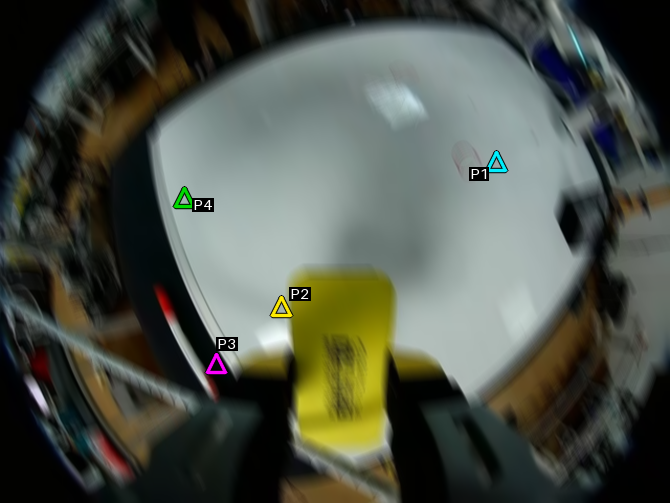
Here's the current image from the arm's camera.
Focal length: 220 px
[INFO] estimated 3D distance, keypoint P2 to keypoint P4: 178 millimeters
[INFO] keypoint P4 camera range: 212 millimeters
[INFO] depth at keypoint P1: 219 millimeters
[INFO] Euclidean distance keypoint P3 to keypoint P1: 433 millimeters
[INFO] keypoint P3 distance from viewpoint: 206 millimeters
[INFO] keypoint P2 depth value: 206 millimeters
